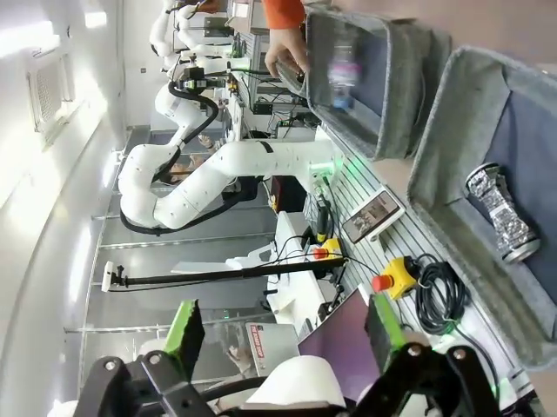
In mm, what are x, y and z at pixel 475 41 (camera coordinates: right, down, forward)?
(261, -230, 310)

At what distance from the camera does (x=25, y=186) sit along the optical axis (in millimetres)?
1916

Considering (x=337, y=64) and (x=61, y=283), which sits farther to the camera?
(x=61, y=283)

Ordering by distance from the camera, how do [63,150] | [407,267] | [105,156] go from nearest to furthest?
[407,267], [63,150], [105,156]

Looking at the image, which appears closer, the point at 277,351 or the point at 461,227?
the point at 461,227

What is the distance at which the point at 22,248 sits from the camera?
1832mm

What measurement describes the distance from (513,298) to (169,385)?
363 millimetres

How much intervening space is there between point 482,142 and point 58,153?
129.56 inches

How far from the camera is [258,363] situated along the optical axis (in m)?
1.073

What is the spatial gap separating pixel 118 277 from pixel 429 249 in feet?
2.324

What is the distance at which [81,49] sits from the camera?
278.7cm

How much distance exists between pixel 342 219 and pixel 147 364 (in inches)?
38.11

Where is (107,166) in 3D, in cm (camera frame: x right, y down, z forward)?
(-249.4, -71.0, 409.6)

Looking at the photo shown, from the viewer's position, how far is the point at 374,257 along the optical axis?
0.850 metres

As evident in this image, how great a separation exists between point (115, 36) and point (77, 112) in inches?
74.56

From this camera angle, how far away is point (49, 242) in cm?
234.9

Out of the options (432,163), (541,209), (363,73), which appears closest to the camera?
(541,209)

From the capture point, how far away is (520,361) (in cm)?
20.6

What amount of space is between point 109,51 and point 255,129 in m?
3.085

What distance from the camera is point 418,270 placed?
66.7 cm

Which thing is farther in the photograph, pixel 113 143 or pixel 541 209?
pixel 113 143

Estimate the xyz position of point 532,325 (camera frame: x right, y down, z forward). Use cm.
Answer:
(27.7, 12.1, 24.5)

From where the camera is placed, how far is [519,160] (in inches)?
11.09
